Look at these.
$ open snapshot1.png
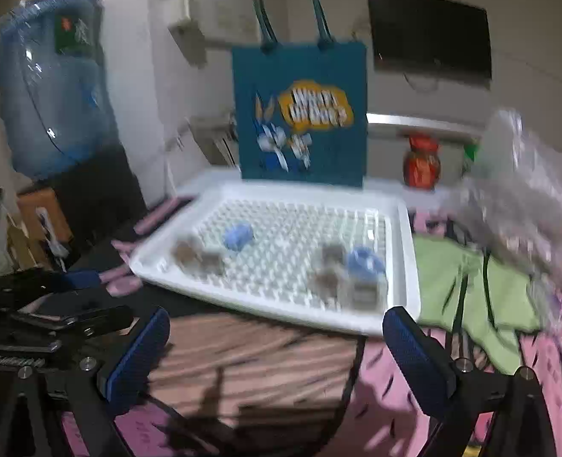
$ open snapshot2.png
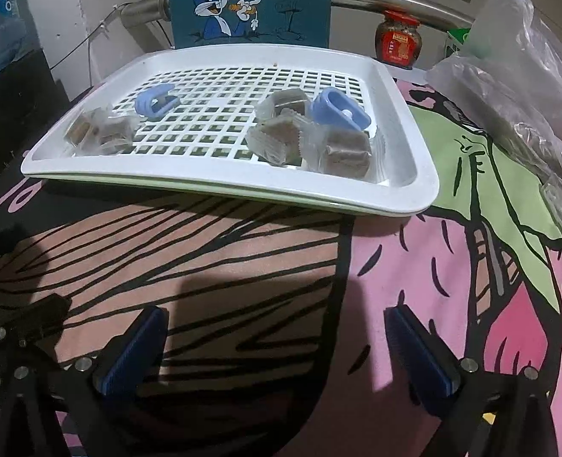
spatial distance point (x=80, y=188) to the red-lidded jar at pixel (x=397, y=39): 476 mm
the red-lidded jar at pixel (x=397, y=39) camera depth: 318 mm
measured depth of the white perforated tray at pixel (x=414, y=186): 115 mm
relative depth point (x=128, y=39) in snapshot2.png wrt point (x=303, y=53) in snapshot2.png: 136 mm
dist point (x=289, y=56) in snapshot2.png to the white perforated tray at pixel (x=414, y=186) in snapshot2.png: 243 mm
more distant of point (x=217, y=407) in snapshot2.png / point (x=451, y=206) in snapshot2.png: Point (x=451, y=206) in snapshot2.png
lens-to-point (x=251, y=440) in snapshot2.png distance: 78 mm
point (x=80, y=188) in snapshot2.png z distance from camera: 164 mm
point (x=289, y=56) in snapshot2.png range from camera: 264 mm
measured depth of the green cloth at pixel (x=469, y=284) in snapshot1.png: 247 mm
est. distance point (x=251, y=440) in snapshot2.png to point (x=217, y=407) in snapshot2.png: 20 mm
